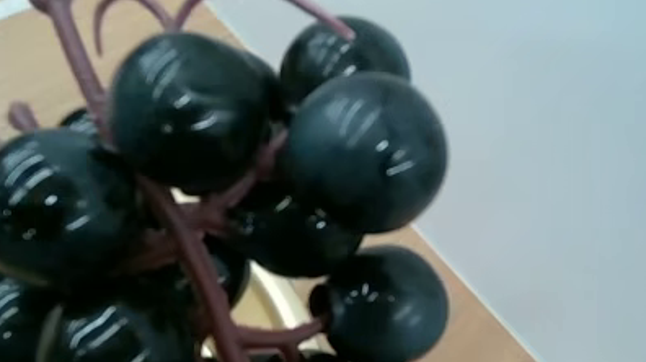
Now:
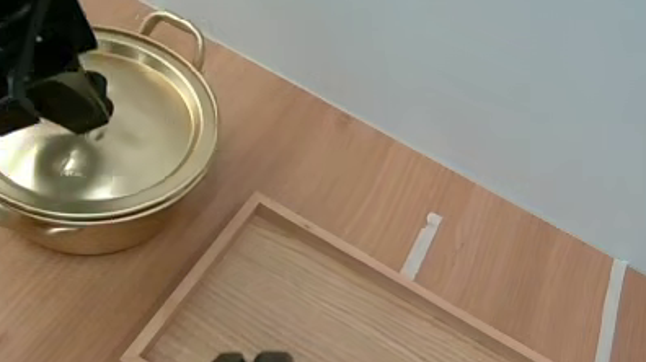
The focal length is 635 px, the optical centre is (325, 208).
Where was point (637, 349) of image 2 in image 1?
out of view
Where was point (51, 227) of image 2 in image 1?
out of view
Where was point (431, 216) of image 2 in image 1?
out of view
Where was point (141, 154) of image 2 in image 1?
out of view
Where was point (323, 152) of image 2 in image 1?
out of view
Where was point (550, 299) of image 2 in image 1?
out of view
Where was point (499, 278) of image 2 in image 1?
out of view
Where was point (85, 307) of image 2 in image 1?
out of view
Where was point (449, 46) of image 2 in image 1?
out of view
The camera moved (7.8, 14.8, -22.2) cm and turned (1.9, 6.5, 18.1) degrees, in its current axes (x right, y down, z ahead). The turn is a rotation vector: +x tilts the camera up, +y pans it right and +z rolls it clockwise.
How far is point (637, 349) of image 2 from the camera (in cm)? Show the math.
Match in image 1: out of view, so can't triangulate
Depth ~ 49.8 cm
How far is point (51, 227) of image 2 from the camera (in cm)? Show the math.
Match in image 1: out of view, so can't triangulate
Depth ~ 36.5 cm
